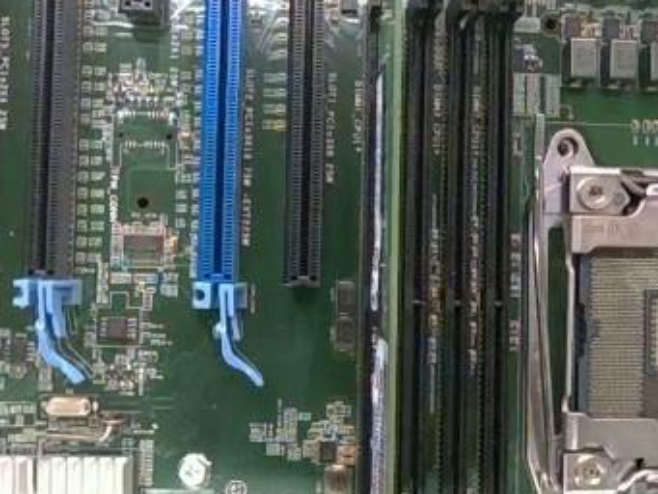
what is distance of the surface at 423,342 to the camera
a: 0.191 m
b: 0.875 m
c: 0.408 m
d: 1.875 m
a: 0.191 m
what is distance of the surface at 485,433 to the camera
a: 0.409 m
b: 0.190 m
b: 0.190 m
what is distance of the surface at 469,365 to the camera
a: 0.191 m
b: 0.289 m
a: 0.191 m
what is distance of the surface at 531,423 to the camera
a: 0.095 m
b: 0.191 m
b: 0.191 m
